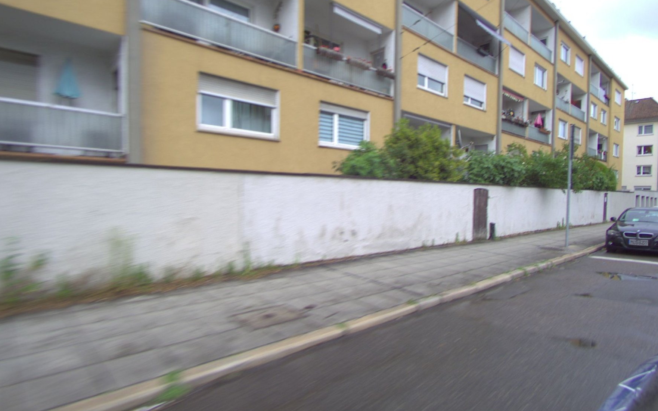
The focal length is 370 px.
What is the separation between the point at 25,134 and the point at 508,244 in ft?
40.5

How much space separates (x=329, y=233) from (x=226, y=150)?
376 centimetres

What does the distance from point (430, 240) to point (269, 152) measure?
5.08 metres

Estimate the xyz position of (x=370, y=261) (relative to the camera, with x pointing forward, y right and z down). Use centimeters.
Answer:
(793, 90, 115)

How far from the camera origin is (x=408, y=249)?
9.62 m

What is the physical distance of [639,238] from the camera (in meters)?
10.8

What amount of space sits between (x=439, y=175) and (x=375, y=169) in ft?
11.2

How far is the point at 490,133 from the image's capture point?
19903mm

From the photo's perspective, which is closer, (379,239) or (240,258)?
(240,258)

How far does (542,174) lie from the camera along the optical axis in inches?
635

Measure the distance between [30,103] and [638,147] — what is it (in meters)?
70.7

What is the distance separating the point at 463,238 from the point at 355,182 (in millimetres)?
5183

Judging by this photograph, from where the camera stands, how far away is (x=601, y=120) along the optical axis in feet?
117

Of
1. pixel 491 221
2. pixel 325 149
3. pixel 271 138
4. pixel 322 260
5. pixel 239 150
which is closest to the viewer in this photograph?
pixel 322 260

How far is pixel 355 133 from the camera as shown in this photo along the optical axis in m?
13.0

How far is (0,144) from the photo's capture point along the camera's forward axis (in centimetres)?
675

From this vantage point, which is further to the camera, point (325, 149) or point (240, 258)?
point (325, 149)

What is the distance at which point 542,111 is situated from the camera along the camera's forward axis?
2681 cm

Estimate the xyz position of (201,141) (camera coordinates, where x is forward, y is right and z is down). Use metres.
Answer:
(9.11, -3.13, -1.51)

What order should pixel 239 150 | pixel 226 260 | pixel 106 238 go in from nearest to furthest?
pixel 106 238 < pixel 226 260 < pixel 239 150

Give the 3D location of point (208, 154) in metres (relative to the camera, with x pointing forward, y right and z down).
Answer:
(9.25, -3.01, -1.23)

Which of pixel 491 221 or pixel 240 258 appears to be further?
pixel 491 221

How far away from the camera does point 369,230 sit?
28.2 feet
